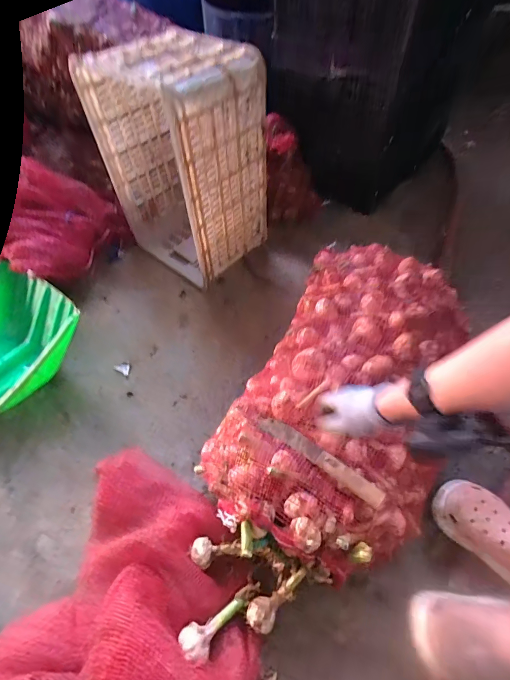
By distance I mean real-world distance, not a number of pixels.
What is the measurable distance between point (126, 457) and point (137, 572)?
0.755 feet

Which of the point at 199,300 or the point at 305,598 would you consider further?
the point at 199,300

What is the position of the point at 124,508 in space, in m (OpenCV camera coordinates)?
(-0.269, 0.348, 0.713)

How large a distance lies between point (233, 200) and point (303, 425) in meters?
0.686

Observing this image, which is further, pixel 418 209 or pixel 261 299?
pixel 418 209

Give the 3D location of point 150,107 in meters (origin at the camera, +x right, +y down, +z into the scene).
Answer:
(-0.318, -0.706, 1.053)

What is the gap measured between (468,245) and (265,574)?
175.2cm

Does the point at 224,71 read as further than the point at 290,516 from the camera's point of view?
Yes

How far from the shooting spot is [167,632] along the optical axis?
568mm

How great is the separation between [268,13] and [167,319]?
1.099 m

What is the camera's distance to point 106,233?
1.206 metres

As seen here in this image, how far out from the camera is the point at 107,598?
1.898 ft

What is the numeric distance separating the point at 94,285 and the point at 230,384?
59.7cm

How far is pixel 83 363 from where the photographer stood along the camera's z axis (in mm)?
982

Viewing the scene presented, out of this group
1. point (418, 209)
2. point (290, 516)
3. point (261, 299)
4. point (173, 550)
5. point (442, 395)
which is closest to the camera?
point (442, 395)

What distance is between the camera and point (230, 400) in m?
0.895

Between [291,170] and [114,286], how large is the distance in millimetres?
775

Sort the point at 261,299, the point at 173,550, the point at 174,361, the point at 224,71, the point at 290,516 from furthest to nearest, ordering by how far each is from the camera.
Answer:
the point at 261,299 → the point at 174,361 → the point at 224,71 → the point at 173,550 → the point at 290,516

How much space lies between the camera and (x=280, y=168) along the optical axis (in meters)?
1.250

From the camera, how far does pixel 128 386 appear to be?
93.5cm

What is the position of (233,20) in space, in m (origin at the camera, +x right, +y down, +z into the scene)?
(-0.086, -1.308, 1.418)

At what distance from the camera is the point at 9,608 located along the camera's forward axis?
2.188 ft

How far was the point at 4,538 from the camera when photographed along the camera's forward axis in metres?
0.747
